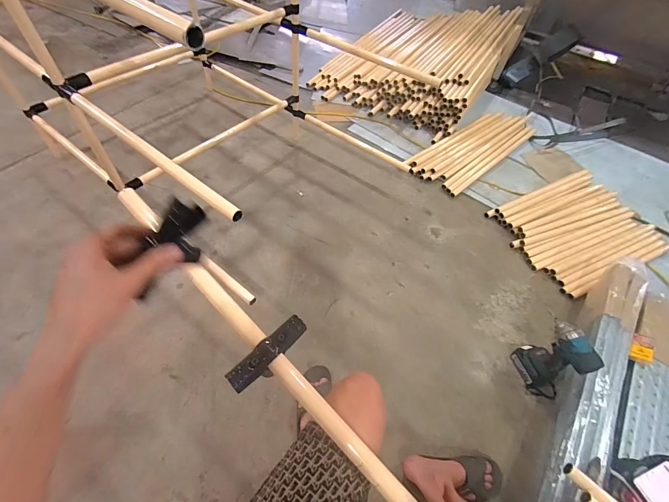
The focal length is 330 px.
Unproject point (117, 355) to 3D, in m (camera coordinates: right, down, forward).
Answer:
(-0.610, 0.295, 0.923)

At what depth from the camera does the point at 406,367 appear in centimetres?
104.5

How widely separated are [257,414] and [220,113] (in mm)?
1439

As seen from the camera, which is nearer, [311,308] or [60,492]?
[60,492]

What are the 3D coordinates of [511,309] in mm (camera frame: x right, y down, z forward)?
(626, 207, 1189)

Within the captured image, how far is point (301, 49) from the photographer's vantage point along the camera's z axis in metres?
2.099

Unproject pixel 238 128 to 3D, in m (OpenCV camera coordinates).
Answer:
(-0.392, -0.496, 1.341)

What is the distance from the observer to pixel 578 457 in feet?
2.549

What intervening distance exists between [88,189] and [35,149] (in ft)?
1.213

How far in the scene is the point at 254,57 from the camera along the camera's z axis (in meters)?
2.292

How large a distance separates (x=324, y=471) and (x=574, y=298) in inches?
46.00

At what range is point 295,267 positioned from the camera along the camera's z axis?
1.194m

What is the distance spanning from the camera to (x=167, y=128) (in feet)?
5.382

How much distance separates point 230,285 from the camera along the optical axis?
88.2cm

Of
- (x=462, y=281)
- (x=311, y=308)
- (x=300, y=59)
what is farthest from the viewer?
(x=300, y=59)

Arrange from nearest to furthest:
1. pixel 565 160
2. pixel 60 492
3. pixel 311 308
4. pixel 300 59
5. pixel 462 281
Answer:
pixel 60 492
pixel 311 308
pixel 462 281
pixel 565 160
pixel 300 59

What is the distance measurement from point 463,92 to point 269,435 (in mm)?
1703

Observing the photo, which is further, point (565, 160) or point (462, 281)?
point (565, 160)

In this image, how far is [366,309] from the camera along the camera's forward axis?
1.124 meters

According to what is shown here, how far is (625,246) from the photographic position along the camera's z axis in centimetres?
132.6

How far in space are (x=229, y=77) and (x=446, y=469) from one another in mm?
1870

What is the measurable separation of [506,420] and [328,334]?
565 millimetres

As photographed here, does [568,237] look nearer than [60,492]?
No
